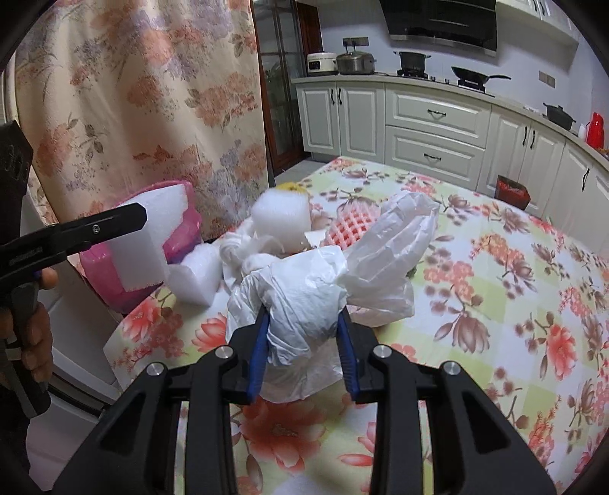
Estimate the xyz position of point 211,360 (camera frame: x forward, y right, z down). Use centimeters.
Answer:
(7.0, -3.1, 3.7)

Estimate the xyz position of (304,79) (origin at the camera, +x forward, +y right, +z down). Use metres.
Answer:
(1.513, 0.009, -1.365)

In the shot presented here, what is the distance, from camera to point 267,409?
170mm

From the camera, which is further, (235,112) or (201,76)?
(235,112)

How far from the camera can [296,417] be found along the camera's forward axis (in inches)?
6.40

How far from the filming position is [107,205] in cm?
37.0

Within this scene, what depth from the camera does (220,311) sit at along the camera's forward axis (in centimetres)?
25.5

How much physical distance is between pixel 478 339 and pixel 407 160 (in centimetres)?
161.1

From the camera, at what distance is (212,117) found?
19.54 inches

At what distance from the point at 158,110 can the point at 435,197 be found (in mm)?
576

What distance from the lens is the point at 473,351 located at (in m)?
0.172

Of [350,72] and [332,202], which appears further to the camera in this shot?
[350,72]

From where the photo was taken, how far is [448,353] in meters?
0.179

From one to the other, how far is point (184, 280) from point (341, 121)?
176.8 cm

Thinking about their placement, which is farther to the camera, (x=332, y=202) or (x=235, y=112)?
(x=235, y=112)

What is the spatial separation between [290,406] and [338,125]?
187.3 cm

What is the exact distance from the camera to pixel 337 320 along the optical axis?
0.328 feet
